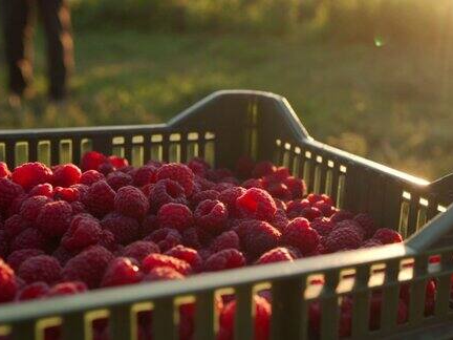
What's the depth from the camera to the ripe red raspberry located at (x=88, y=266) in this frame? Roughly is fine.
About 17 inches
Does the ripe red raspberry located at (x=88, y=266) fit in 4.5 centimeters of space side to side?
Yes
